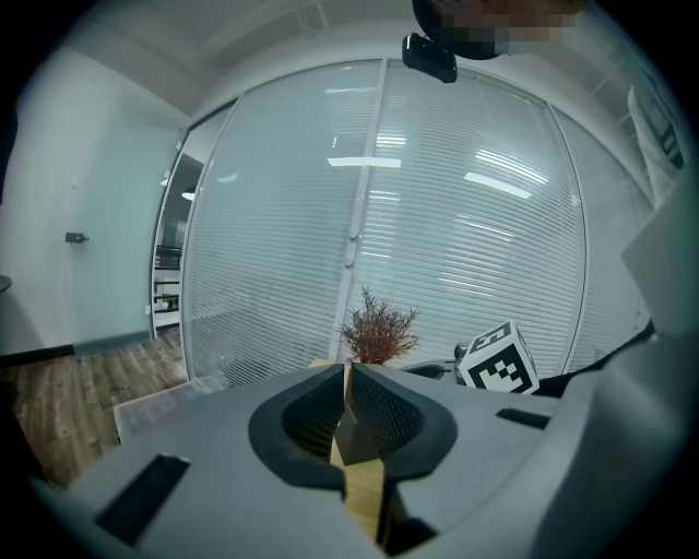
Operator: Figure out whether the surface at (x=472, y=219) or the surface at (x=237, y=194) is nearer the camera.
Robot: The surface at (x=472, y=219).
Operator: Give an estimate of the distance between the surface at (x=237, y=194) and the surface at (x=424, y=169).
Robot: 87.9 cm.
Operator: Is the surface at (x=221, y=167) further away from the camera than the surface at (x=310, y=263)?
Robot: Yes.
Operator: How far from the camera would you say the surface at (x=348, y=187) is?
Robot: 58.0 cm.
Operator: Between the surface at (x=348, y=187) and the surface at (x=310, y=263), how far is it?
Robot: 32.9 cm.
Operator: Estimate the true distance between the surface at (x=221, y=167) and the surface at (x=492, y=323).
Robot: 156.7 cm.
